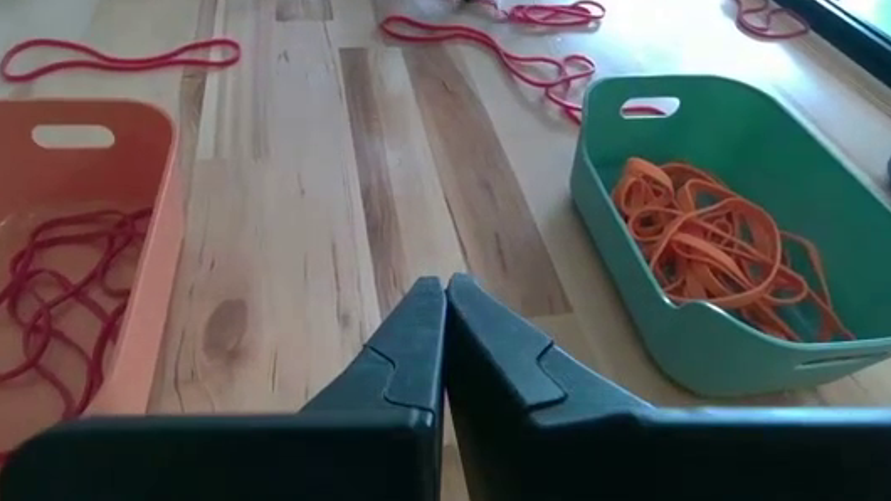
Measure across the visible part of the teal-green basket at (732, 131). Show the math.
Physical span ~ 11.3 cm
Edge pixels: (616, 283), (848, 168)
Apparent span = sqrt((848 - 616)**2 + (283 - 168)**2) = 259 px
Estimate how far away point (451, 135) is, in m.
0.329
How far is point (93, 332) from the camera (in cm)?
21.9
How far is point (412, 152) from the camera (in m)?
0.315
